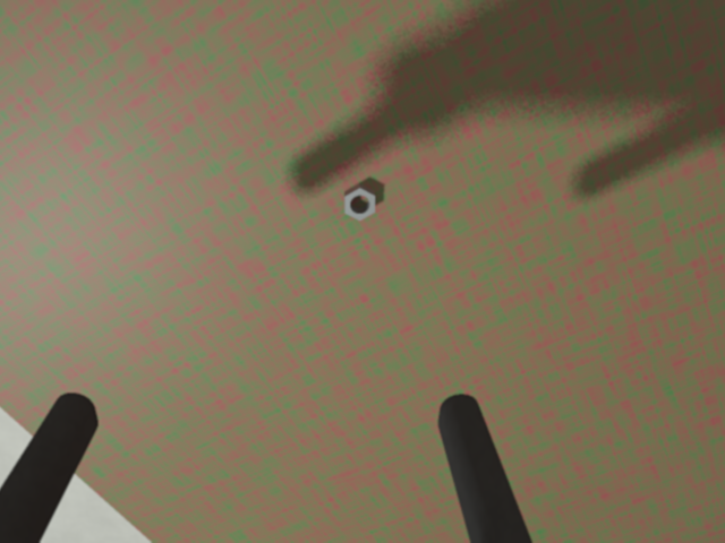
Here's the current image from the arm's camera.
how far apart the nut @ [364, 210] and the point at [37, 149]
Roughly is fine. Write numbers in words.
=> fourteen centimetres
Is the nut @ [364, 210] nearer than 10 centimetres to the camera or not? Answer yes or no.
=> no
closest to cam between the point at [710, 206] and the point at [270, 54]?
=> the point at [270, 54]
The point at [710, 206] to the point at [212, 98], how far? Roughly is fine. Write numbers in words.
=> twenty-two centimetres
I want to know how far the point at [99, 339] is from the point at [300, 160]. Roughly is fine. Write numbers in words.
=> fourteen centimetres
How far apart are the point at [270, 54] and the point at [597, 354] in real space, point to point? Roughly is fine. Write numbers in words.
=> twenty-one centimetres
What's the additional depth of the point at [99, 339] compared with the point at [300, 160]? Roughly is fine. Write numbers in words.
=> four centimetres
Give me the depth of the point at [212, 98]. Roughly is fine. Write numbers in words.
=> twenty-one centimetres
